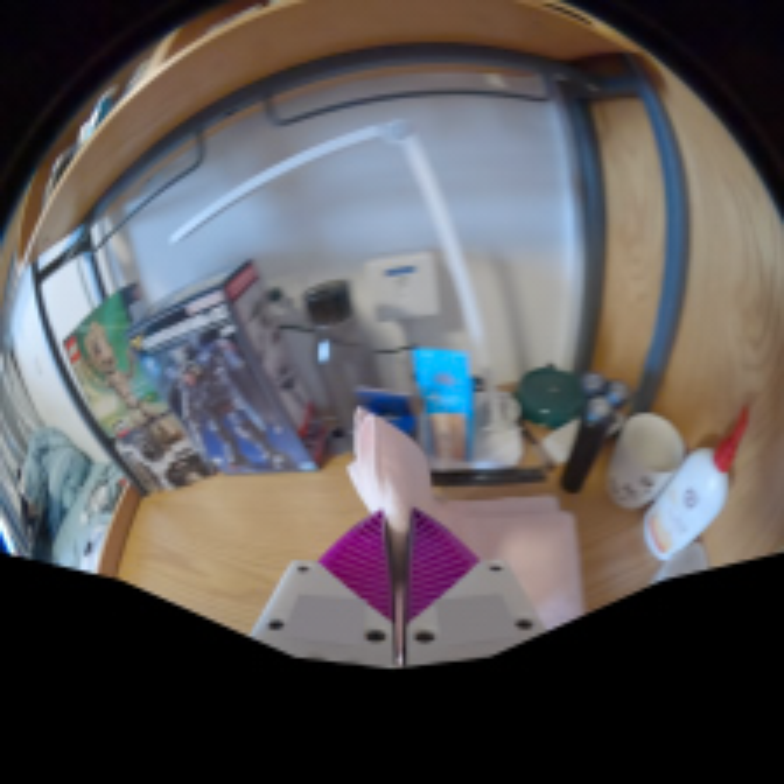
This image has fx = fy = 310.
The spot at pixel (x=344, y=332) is 20.7 centimetres above the tabletop.
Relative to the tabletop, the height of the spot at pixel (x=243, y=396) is 16.6 centimetres.
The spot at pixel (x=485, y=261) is 21.5 centimetres above the tabletop.
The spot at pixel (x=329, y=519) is 0.0 centimetres above the tabletop.
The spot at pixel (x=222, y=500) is 0.0 centimetres above the tabletop.
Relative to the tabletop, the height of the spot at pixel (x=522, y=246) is 23.5 centimetres.
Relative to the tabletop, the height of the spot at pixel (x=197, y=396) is 18.0 centimetres.
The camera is 34.7 centimetres above the tabletop.
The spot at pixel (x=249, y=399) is 16.0 centimetres above the tabletop.
